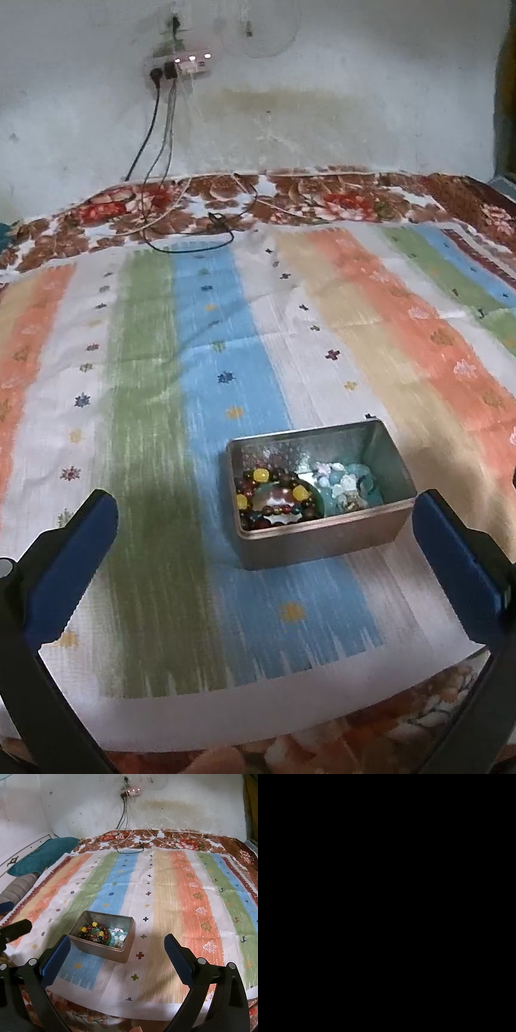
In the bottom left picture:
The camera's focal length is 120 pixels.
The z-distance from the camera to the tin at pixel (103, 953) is 256 mm.
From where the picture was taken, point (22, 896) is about 534 mm away.
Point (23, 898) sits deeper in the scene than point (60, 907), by 101 mm.
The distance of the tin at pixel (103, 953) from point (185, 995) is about 209 mm.
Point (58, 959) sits 76 mm from the camera.
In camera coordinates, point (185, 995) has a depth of 179 mm.
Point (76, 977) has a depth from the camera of 227 mm.
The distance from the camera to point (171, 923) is 332 mm.
